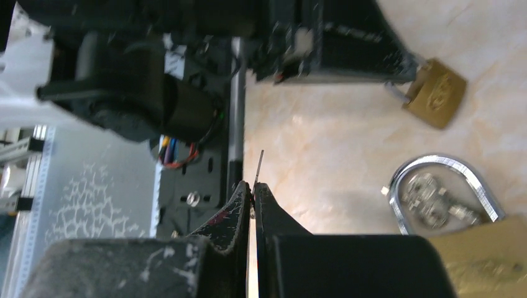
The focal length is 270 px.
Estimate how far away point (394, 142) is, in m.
0.199
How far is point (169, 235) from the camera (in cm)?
29.9
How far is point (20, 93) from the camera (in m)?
0.177
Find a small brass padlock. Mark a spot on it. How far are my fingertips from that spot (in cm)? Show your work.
Where the fingertips would meet: pixel (256, 188), depth: about 14.9 cm
Small brass padlock: pixel (434, 95), depth: about 17.3 cm
Forward = object depth - fingertip depth = 17.3 - 14.9 = 2.4 cm
Right of the fingertips: about 11.5 cm
Down from the fingertips: about -5.6 cm
Straight-line distance = sqrt(forward^2 + right^2 + down^2) = sqrt(2.4^2 + 11.5^2 + (-5.6)^2) = 13.0 cm
